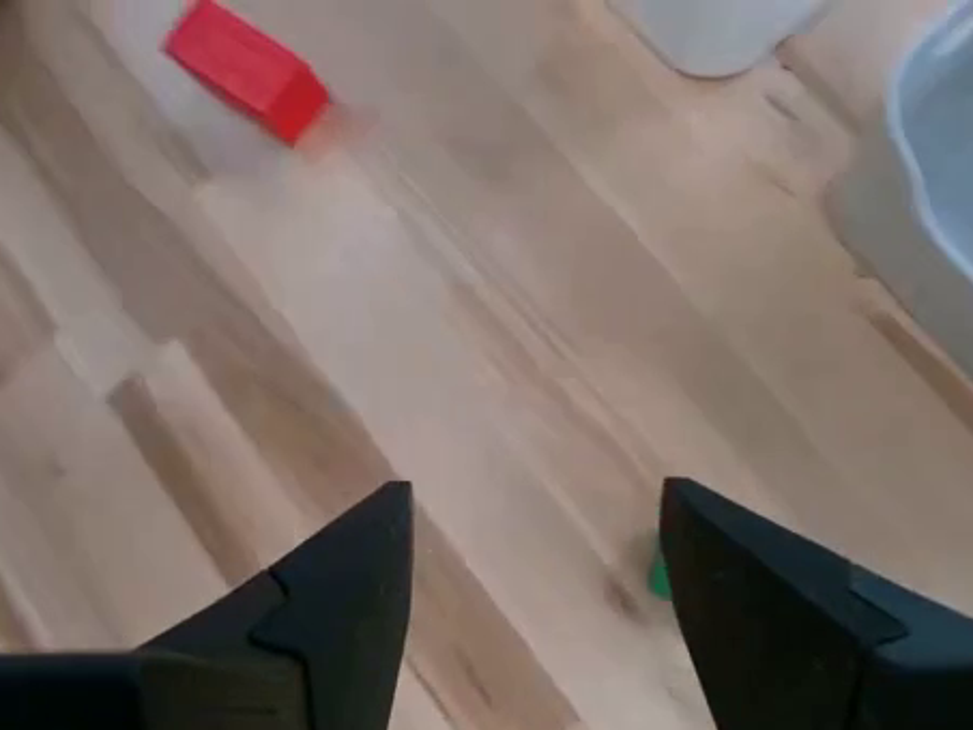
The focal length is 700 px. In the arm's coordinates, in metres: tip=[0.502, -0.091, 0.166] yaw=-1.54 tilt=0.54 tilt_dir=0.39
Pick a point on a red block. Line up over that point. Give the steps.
Red block: pixel (235, 56)
Where the gripper would land: (594, 497)
Error right in the image: about -0.140 m
Error up in the image: about 0.179 m
Image right, in the arm's axes = (cos(yaw), sin(yaw)) = (cos(-1.54), sin(-1.54)) = (0.031, -1.000)
Image up, in the arm's axes = (-sin(yaw), cos(yaw)) = (1.000, 0.031)
Move = error right * image right + error up * image up = -0.140 * (0.031, -1.000) + 0.179 * (1.000, 0.031) = (0.175, 0.146) m
Goal = tip + move = (0.502, -0.091) + (0.175, 0.146) = (0.677, 0.055) m
Length of the move = sqrt(0.175^2 + 0.146^2) = 0.228 m
Lined up before the move (within 0.02 m)? 0.228 >= 0.02, so no
